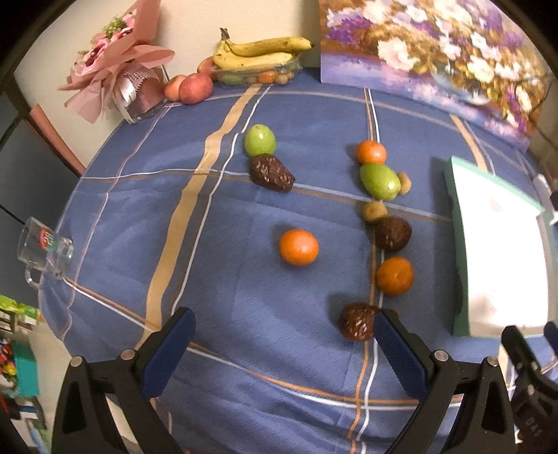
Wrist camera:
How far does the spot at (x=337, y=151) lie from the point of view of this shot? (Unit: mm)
roughly 256 millimeters

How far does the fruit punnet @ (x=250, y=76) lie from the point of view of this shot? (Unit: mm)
roughly 341 millimeters

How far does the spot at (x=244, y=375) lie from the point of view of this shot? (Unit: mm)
roughly 166 millimeters

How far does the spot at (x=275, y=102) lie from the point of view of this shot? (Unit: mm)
roughly 315 millimeters

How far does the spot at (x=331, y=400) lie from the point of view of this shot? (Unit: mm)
roughly 150 millimeters

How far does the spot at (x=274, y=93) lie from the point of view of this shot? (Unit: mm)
roughly 332 millimeters

